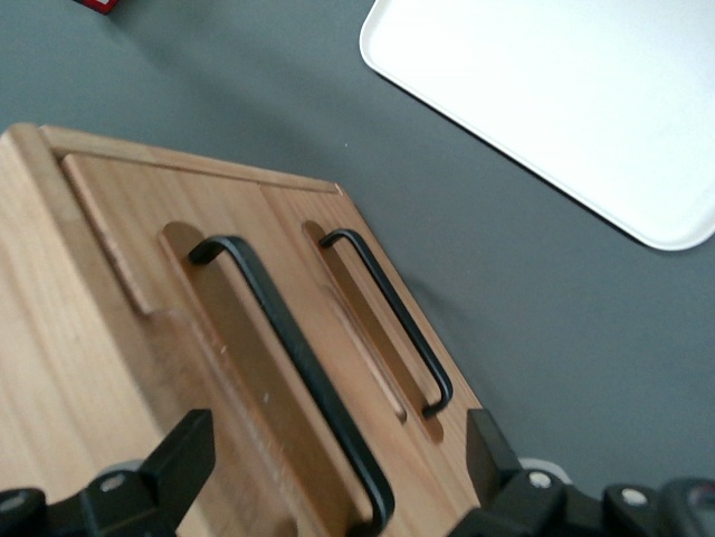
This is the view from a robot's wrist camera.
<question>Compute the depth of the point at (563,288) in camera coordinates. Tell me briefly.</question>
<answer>40.3 cm or so.</answer>
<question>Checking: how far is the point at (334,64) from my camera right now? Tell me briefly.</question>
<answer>About 46.4 cm.</answer>
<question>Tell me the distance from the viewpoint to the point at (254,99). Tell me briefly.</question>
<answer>51.1 cm from the camera.</answer>
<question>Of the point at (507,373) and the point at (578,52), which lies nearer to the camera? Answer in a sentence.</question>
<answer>The point at (578,52) is closest.</answer>
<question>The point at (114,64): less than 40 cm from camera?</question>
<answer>no</answer>
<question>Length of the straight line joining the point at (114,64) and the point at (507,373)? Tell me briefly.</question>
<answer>Around 64.7 cm, point to point.</answer>
